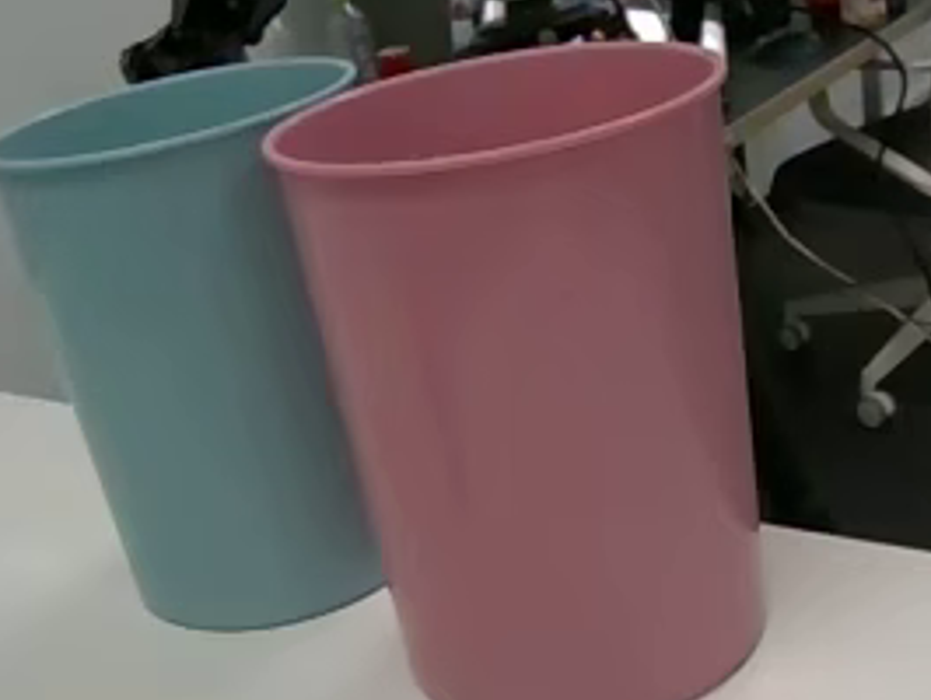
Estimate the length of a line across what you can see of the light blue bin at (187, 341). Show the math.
Real span ≈ 26.1 cm
Opposite edges: (167, 81), (198, 623)
Apparent span = √((198 − 167)² + (623 − 81)²) = 543 px
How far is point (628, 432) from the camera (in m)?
0.461
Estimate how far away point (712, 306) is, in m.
0.473
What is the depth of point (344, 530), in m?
0.613
